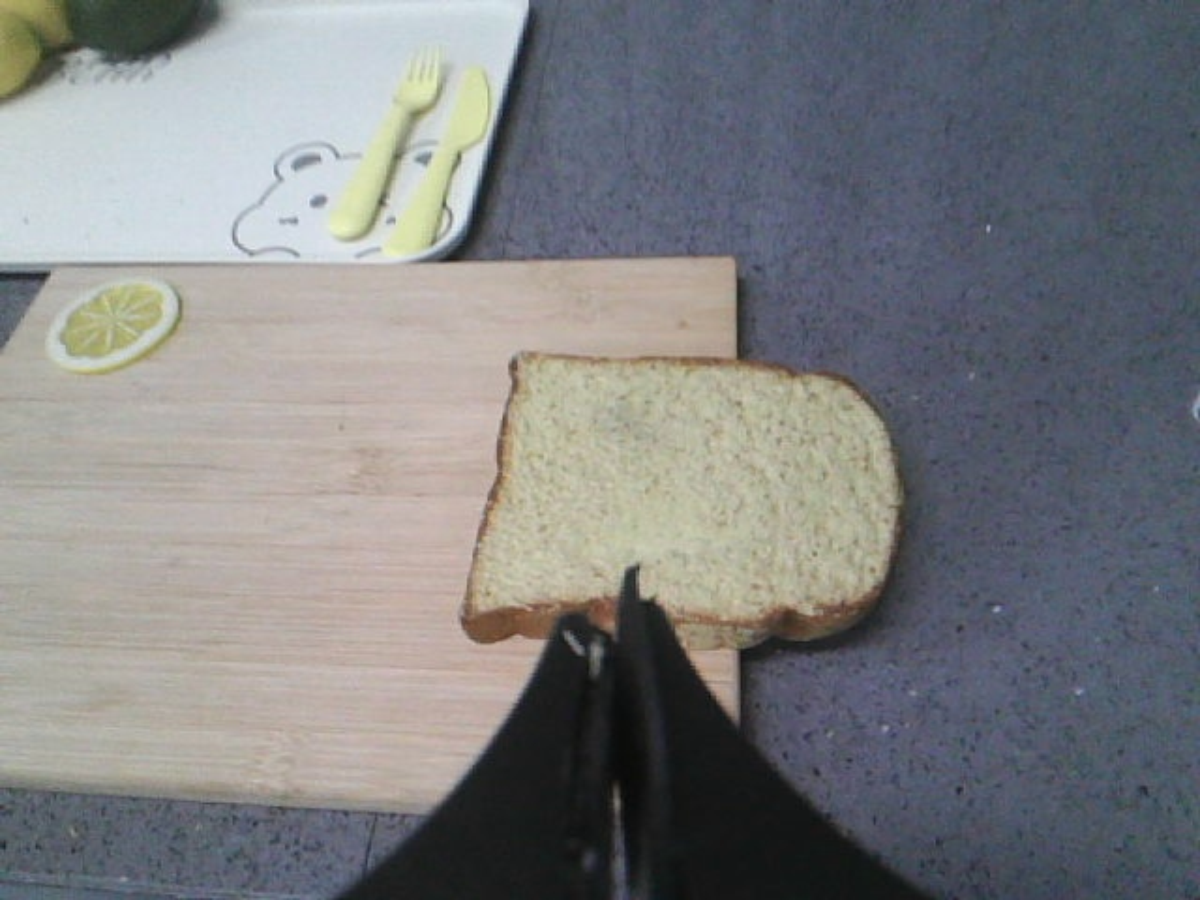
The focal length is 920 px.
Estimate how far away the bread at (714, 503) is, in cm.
31.0
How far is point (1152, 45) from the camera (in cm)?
50.0
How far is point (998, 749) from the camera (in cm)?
28.5
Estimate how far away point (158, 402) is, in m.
0.390
